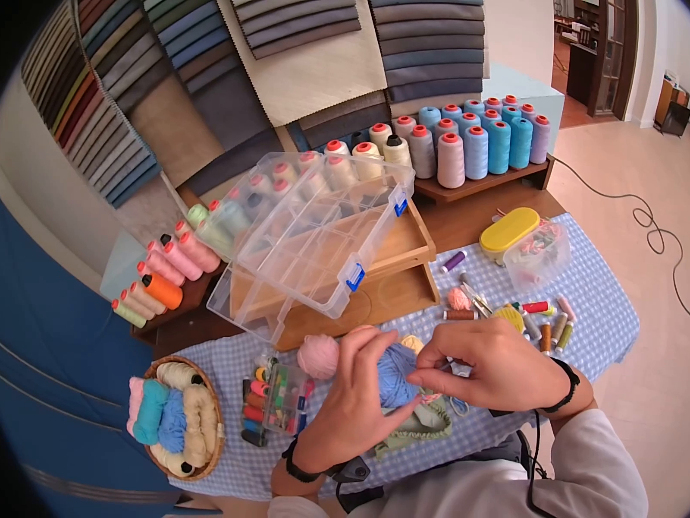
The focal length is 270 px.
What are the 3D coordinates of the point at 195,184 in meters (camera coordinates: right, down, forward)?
(-0.342, -0.168, 0.515)

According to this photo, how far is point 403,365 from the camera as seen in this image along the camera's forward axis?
8.98 inches

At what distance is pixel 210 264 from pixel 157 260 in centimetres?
13.9

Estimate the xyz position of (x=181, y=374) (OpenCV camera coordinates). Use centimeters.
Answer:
(-33.9, 23.0, 42.8)

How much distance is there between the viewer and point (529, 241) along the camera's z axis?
16.51 inches

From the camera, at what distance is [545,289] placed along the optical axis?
394 mm

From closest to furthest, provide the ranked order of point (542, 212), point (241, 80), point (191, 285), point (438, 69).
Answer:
point (241, 80) < point (438, 69) < point (542, 212) < point (191, 285)

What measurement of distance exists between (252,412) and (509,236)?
0.584 metres

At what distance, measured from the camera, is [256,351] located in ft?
1.683

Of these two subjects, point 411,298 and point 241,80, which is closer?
point 241,80

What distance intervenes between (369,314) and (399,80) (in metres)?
0.442

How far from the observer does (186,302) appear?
0.529 meters

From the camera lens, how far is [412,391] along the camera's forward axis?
22.6 centimetres

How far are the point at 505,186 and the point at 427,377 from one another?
0.549 metres

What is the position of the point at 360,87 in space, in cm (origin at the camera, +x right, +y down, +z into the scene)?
(2.0, -30.7, 40.3)

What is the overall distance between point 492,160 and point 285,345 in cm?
54.5

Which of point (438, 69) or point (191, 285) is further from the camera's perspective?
point (191, 285)

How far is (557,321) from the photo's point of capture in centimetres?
35.0

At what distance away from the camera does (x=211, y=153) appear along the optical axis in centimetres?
44.4

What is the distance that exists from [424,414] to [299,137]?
53.4 cm

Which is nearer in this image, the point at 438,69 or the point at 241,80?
the point at 241,80

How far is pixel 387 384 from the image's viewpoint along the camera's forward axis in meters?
0.219

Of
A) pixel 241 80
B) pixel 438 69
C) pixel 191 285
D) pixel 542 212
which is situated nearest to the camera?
pixel 241 80
